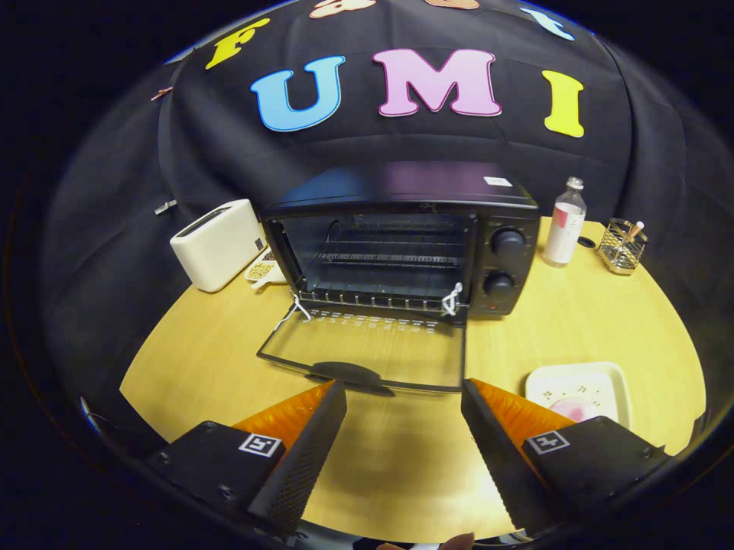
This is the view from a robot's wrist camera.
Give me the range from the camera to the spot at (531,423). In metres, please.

0.071

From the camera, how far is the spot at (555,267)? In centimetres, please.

39.7

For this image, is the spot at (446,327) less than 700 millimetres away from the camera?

yes

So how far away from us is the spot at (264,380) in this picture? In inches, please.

12.3

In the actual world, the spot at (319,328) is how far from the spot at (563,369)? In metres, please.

0.361

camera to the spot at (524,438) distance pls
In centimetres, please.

6.2

